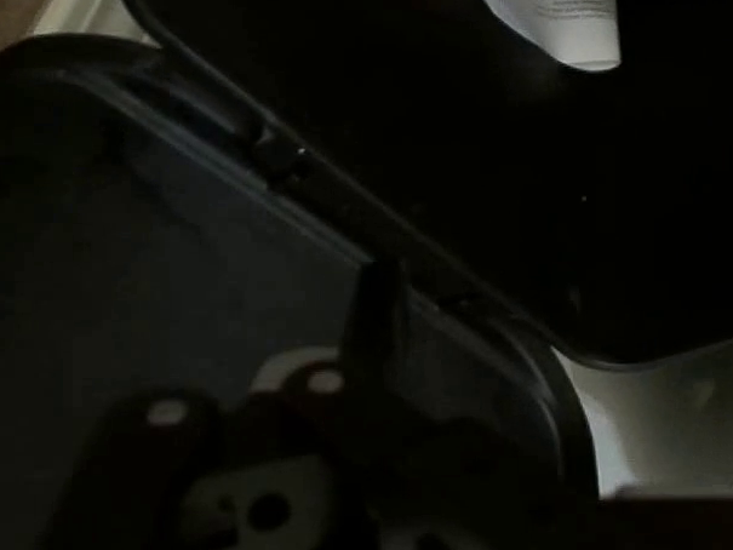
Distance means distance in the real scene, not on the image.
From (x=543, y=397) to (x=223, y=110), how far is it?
25.9 cm

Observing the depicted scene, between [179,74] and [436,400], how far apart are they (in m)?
0.230

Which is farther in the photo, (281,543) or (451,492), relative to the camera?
(281,543)

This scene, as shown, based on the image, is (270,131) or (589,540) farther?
(270,131)

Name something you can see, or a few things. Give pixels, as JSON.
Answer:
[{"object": "lid", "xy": [69, 262]}]

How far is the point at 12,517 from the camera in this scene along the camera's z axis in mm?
363

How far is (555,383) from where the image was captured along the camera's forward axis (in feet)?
1.697

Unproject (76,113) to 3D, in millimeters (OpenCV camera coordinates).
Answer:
(-121, -69, 393)

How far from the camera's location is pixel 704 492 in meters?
0.097

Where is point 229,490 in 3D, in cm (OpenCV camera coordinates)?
(-1.6, 2.6, 11.4)

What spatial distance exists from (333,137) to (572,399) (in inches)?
9.69

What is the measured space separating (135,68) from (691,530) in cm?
33.3

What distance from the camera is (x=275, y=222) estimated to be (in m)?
0.427

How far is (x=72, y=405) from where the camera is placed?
1.276ft

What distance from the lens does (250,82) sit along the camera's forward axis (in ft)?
1.141

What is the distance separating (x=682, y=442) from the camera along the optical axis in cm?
60.7

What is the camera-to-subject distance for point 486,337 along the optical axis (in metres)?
0.492

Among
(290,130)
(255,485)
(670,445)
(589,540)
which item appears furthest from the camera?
(670,445)
